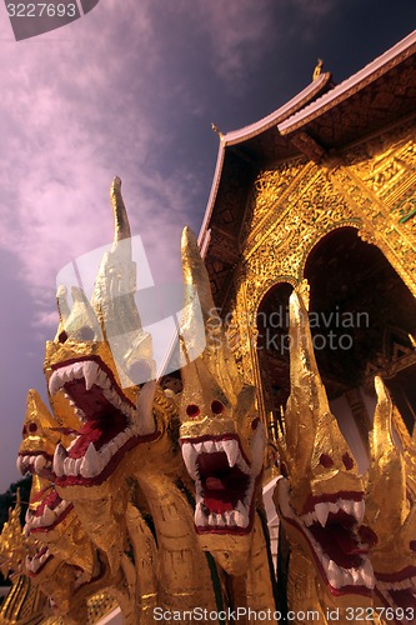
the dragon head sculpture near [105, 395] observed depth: 128 centimetres.
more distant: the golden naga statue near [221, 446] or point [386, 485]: Point [386, 485].
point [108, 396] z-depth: 129 centimetres.
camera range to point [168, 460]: 142 centimetres.
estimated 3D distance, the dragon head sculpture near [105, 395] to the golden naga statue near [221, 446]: 33 centimetres.
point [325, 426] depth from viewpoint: 137 centimetres.
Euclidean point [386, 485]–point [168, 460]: 69 centimetres.
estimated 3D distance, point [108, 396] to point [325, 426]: 60 centimetres.
